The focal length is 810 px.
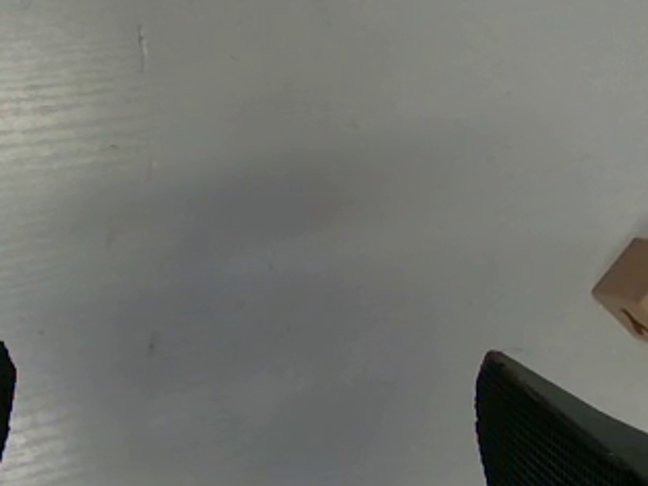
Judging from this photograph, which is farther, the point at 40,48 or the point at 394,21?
the point at 394,21

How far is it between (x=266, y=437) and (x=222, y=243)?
0.074 metres

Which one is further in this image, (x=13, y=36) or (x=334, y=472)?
(x=334, y=472)

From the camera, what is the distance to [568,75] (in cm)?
31.6

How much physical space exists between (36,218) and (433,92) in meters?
0.148

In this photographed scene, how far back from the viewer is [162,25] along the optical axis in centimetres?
27.2

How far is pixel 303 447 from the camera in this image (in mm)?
300

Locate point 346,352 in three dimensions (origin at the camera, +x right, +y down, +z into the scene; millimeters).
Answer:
(8, 41, 301)

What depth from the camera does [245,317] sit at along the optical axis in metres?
0.289

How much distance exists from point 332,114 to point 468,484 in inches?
6.06

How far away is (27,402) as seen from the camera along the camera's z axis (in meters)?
0.270

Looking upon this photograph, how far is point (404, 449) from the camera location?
311 mm

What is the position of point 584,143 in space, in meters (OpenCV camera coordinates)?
(0.100, -0.038, 0.320)

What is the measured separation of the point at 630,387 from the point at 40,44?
26.2 cm

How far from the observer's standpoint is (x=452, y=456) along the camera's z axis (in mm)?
317

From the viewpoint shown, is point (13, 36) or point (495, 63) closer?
point (13, 36)

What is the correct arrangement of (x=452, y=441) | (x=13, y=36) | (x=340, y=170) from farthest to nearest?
(x=452, y=441), (x=340, y=170), (x=13, y=36)

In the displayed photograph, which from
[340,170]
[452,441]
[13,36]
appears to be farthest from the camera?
[452,441]

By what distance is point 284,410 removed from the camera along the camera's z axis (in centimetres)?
29.6

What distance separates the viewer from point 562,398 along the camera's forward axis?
120 millimetres

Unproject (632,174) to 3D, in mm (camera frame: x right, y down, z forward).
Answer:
(121, -27, 328)

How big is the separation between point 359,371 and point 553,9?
0.154 metres

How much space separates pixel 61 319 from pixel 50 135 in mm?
62
